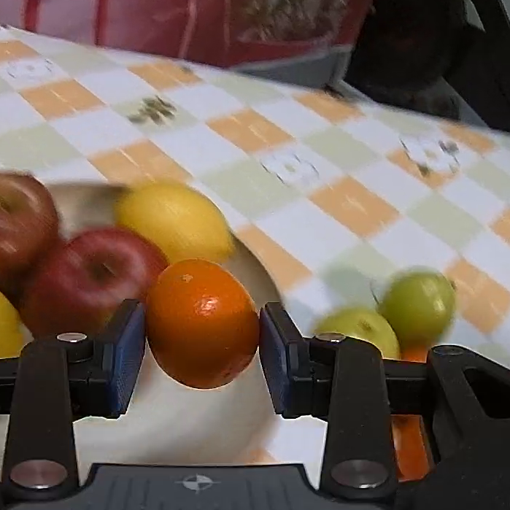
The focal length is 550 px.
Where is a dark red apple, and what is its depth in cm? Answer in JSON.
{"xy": [82, 282], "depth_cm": 20.1}
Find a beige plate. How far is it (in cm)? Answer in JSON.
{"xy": [171, 424], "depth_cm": 21.2}
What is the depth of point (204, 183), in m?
0.353
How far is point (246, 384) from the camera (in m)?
0.229
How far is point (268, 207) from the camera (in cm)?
34.5
